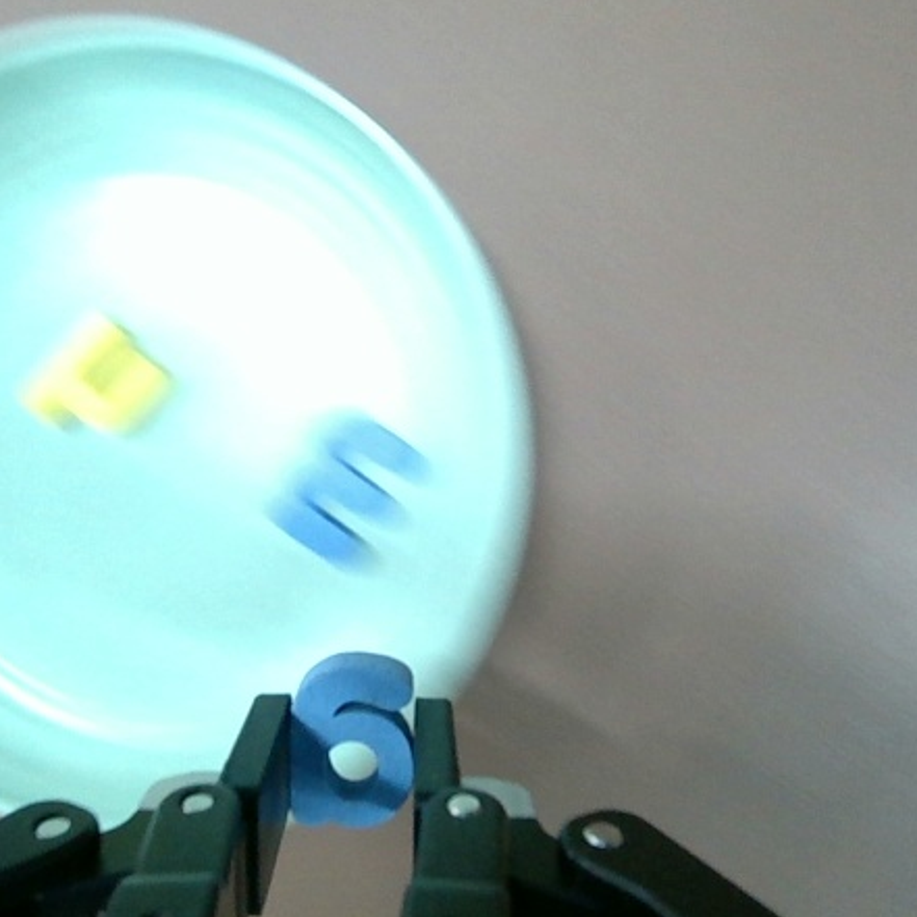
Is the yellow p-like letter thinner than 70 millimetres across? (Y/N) Y
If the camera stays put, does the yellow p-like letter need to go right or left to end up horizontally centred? right
